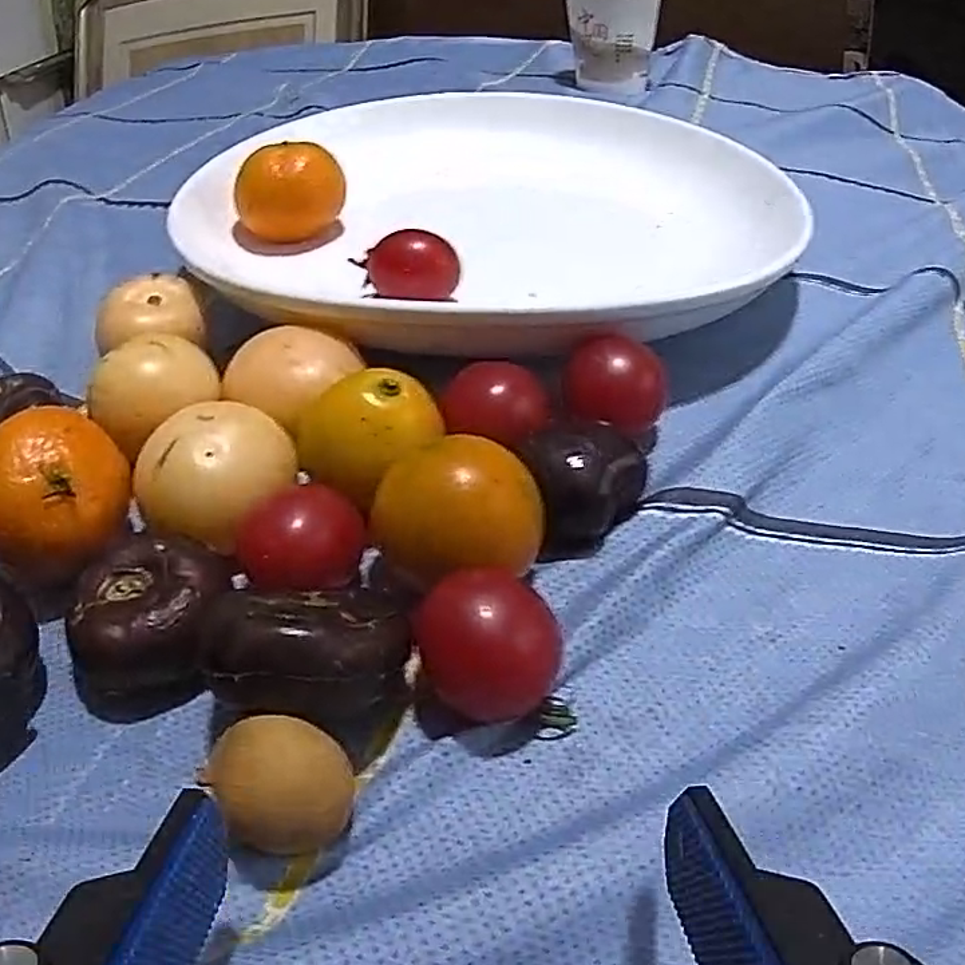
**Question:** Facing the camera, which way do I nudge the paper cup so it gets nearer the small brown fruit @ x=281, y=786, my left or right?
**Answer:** right

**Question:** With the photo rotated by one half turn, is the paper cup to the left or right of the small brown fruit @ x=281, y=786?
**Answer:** left

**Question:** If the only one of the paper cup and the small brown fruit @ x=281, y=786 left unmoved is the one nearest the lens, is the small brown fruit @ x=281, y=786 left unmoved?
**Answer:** yes

